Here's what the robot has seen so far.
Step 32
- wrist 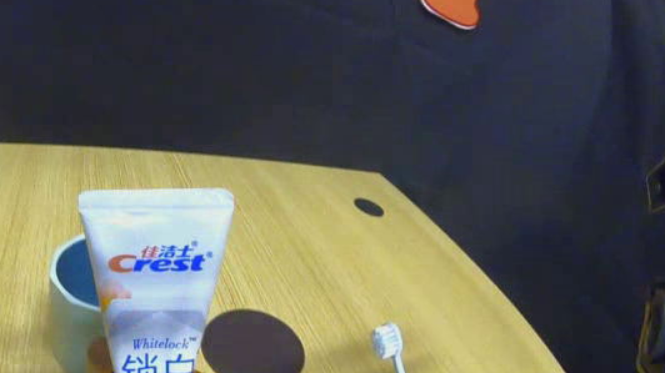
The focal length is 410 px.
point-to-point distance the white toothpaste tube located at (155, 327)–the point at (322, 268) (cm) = 38.4
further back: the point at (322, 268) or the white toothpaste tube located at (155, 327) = point at (322, 268)
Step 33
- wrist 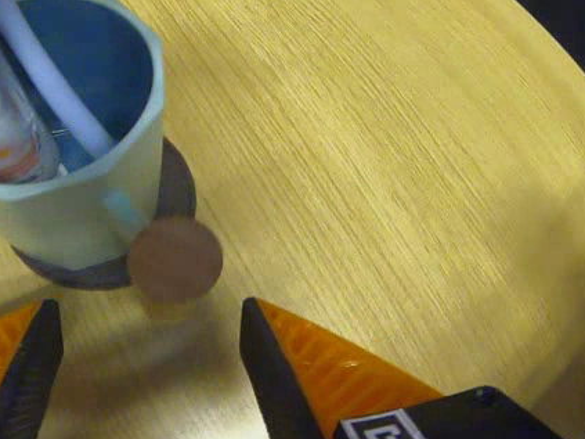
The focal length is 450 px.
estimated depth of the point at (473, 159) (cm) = 28.6
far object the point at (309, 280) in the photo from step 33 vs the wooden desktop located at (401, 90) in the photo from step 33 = wooden desktop located at (401, 90) in the photo from step 33
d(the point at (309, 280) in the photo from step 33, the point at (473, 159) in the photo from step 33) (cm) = 15.2
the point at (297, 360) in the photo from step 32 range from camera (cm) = 32.7
